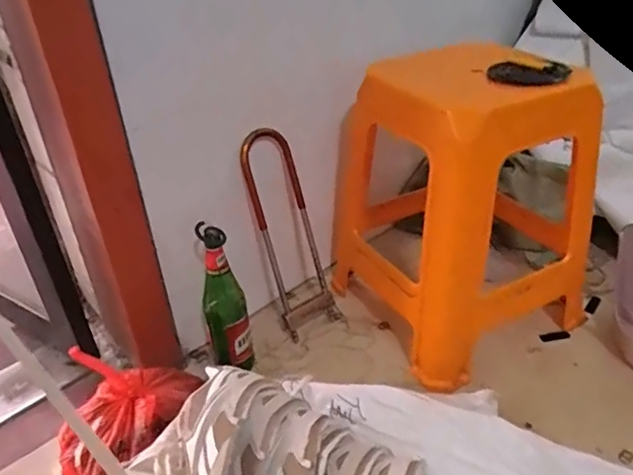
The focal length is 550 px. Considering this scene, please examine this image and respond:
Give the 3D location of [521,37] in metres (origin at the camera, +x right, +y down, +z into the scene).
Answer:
(0.516, -0.503, 1.379)

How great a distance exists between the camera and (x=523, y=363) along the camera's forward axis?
3.290 feet

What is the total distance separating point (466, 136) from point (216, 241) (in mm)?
391

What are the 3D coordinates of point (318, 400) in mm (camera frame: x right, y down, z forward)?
(2, 224, 755)

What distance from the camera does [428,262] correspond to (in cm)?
83.3

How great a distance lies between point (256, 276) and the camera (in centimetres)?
105.1

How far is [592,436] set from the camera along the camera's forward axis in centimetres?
92.5

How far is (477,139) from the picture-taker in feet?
2.404

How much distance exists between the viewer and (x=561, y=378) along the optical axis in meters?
0.978

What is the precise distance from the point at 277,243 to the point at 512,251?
514 millimetres

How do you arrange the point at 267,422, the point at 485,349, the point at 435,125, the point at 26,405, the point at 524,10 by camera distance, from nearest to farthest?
the point at 267,422 → the point at 435,125 → the point at 26,405 → the point at 485,349 → the point at 524,10

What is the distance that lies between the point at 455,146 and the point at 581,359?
504mm

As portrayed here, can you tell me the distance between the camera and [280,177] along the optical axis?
3.478 feet

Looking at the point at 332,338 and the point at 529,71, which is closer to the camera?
the point at 529,71

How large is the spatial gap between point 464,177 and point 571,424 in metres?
0.504

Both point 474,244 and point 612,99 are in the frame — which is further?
point 612,99

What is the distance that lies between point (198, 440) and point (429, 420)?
316 mm

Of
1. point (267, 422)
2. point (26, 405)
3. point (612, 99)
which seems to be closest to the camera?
point (267, 422)

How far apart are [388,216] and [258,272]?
0.306 metres

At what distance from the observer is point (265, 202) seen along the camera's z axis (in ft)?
3.513

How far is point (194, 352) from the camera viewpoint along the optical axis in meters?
1.009

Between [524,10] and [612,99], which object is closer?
[612,99]

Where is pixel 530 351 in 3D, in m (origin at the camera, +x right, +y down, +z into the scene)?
(0.392, 0.208, 1.003)
